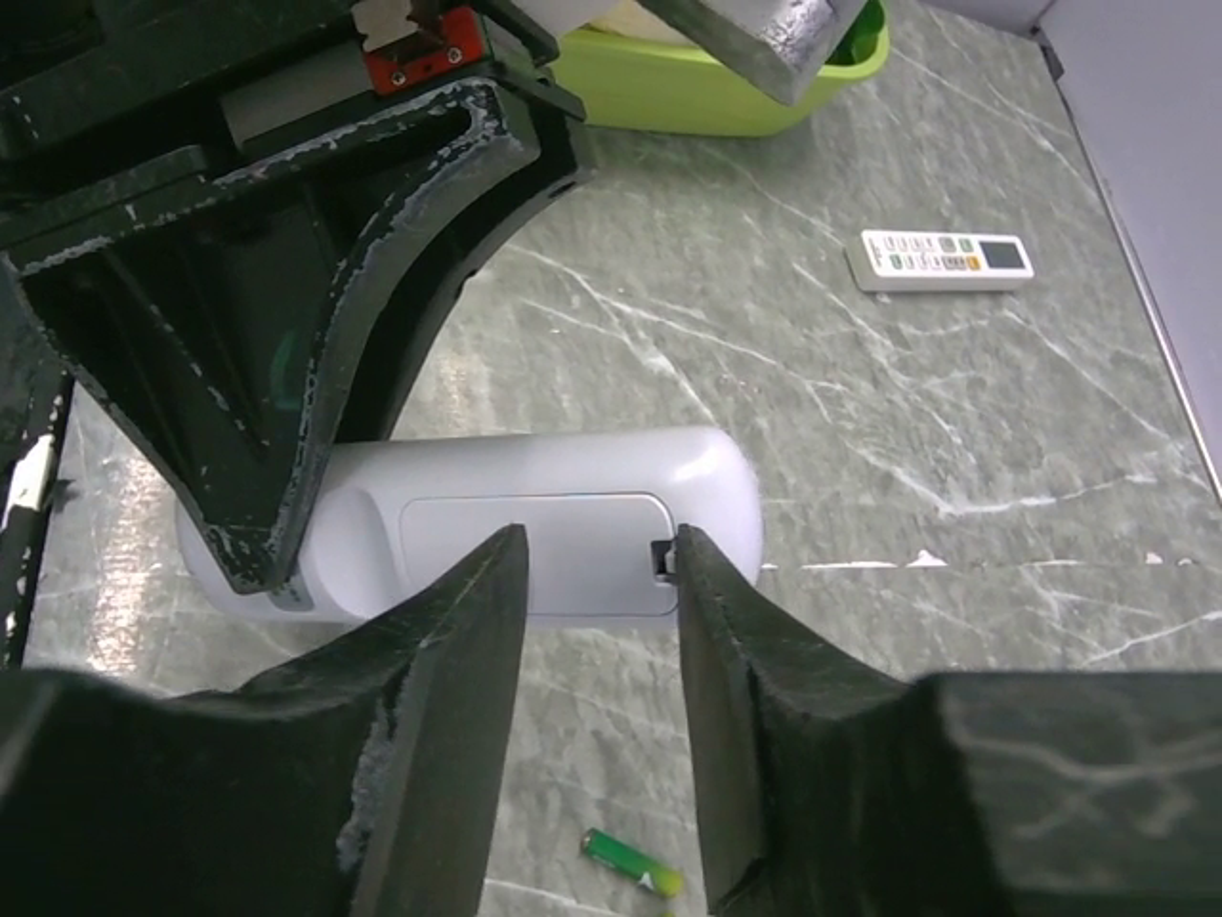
Which side should I shove the white remote control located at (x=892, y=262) from, left or right, so it slides out of the frame across the more distant side edge? Answer: right
Suppose a robot drags the white remote control a little to the right. Relative to the image, is that away from the centre or toward the centre? Answer: away from the centre
